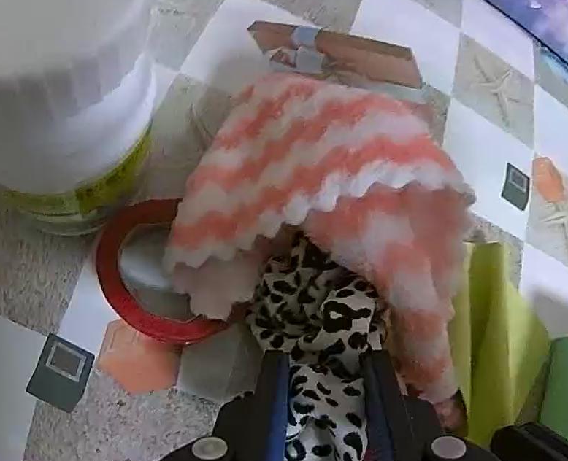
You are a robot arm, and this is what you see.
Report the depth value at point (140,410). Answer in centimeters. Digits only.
15.0

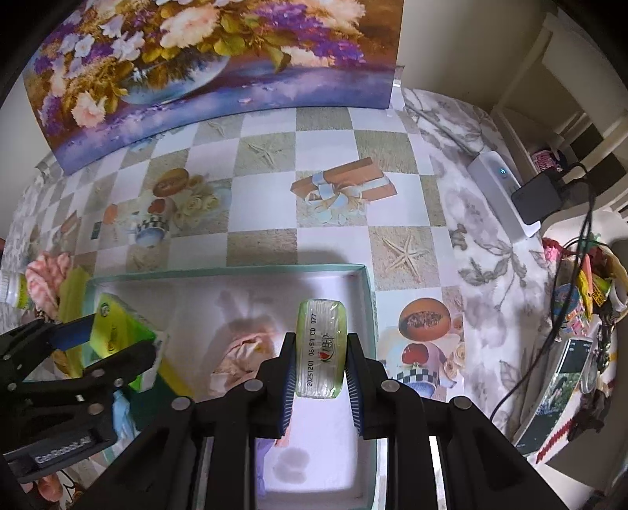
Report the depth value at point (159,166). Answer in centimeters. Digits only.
23.7

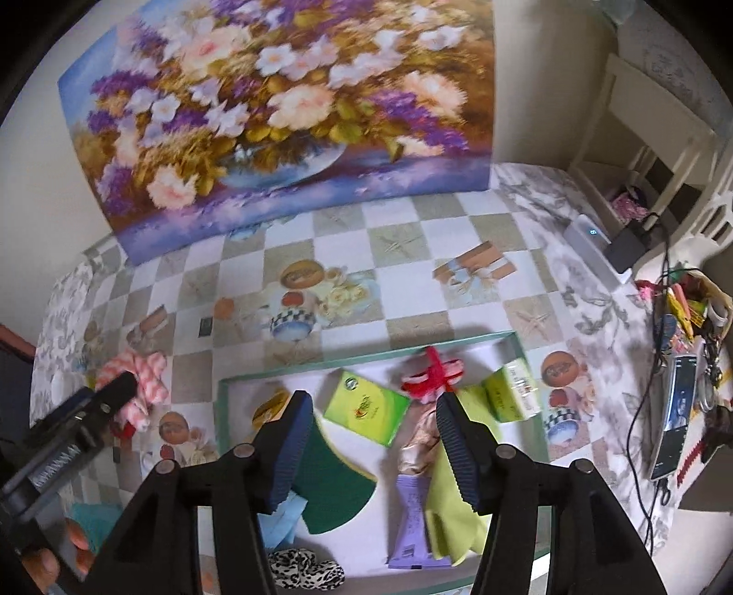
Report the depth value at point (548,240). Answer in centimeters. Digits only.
32.2

